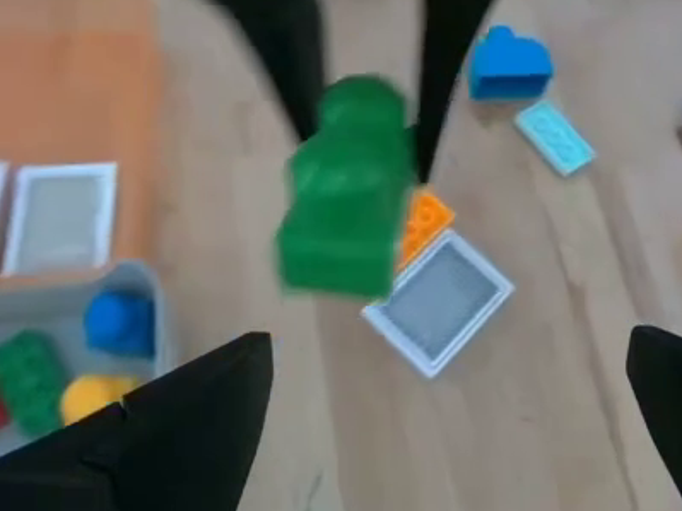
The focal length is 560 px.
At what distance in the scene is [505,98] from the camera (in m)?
0.457

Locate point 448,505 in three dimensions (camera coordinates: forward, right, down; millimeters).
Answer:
(352, 70, 161)

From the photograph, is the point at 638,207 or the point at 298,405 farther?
the point at 638,207

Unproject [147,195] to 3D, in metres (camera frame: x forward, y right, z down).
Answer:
(0.427, -0.142, -0.045)

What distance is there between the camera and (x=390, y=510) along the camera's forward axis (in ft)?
1.154

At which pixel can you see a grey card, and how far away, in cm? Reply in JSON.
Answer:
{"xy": [436, 303], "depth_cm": 38.2}

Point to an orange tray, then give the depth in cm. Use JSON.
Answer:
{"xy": [9, 93], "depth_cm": 45.4}

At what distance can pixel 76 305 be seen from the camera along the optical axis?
0.372 m

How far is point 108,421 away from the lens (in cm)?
7.3

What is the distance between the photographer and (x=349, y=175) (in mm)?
134

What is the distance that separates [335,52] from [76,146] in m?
0.219

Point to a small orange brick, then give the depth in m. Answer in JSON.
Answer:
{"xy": [423, 221], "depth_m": 0.399}

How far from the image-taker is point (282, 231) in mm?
145

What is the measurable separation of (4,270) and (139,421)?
14.56 inches

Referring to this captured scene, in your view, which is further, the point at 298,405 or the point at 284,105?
the point at 298,405

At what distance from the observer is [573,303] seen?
0.398 metres

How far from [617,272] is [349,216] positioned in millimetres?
341

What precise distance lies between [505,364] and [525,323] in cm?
3.5

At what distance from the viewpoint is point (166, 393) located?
0.080m

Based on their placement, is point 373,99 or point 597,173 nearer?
point 373,99
